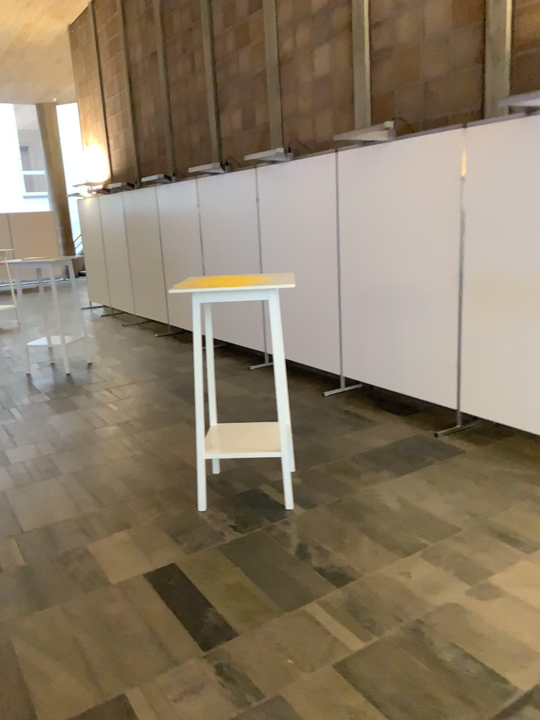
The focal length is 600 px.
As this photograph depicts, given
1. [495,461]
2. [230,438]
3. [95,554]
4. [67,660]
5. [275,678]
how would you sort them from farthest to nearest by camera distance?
[495,461]
[230,438]
[95,554]
[67,660]
[275,678]

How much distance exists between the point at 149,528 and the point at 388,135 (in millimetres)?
3186

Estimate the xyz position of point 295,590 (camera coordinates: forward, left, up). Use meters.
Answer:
(2.42, -0.10, -0.94)

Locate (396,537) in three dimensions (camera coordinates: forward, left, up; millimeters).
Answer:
(2771, -583, -833)

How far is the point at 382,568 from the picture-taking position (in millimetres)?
2533

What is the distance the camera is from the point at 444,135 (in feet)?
12.3

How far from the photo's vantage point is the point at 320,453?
150 inches

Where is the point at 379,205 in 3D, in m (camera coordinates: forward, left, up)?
(4.32, -0.79, 1.11)

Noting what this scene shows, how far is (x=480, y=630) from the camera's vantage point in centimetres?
213

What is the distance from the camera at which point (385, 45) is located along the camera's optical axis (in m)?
4.39

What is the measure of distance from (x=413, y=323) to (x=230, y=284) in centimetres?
173

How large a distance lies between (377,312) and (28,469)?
8.80 feet

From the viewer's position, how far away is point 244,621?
7.40 ft

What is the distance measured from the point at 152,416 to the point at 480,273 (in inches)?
102

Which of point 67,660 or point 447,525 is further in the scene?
point 447,525

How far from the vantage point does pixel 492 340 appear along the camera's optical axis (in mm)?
3711

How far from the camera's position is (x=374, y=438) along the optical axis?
3.96 metres

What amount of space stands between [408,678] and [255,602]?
67cm

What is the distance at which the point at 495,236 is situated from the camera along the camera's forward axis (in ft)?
11.6

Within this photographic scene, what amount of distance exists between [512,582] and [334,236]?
10.0 ft

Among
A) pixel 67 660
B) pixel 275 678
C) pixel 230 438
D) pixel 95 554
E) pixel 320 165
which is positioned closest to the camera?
pixel 275 678

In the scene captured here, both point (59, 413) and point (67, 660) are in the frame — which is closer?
point (67, 660)

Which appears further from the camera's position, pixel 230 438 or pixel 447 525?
pixel 230 438
